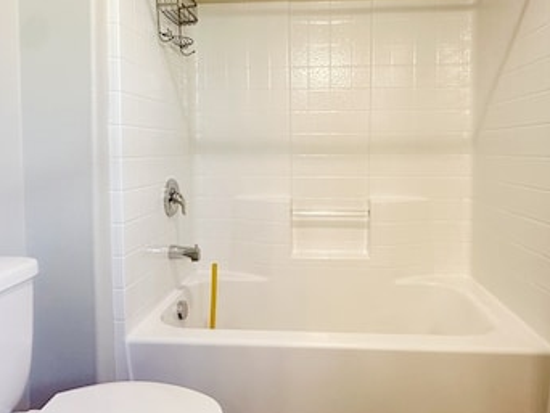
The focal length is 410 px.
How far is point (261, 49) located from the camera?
79.4 inches

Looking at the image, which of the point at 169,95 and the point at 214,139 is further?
the point at 214,139

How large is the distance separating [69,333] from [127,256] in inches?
11.2

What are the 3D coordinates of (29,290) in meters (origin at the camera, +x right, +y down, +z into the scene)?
(-0.62, 0.20, 1.10)

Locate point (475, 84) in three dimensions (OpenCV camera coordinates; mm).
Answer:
(971, -597, 1893)

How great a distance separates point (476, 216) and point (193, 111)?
4.89 ft

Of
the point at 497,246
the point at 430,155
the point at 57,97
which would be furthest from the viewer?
the point at 430,155

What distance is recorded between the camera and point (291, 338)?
141 centimetres

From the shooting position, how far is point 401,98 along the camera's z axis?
1.98 meters

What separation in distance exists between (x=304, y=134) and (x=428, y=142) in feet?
2.03

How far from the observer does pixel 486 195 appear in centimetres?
181

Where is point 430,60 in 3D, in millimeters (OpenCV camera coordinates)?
(770, -730, 1934)

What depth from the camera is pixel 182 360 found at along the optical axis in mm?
1426

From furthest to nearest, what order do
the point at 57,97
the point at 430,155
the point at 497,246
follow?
the point at 430,155, the point at 497,246, the point at 57,97

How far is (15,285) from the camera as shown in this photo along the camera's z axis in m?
1.04

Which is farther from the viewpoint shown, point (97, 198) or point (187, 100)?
point (187, 100)

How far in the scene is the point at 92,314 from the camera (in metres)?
1.35

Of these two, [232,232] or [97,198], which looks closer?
[97,198]

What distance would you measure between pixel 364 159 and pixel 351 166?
0.24 ft

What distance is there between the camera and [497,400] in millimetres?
1340

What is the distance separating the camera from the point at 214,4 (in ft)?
6.61

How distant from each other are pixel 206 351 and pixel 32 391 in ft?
1.82

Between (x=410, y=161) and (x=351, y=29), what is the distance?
72cm
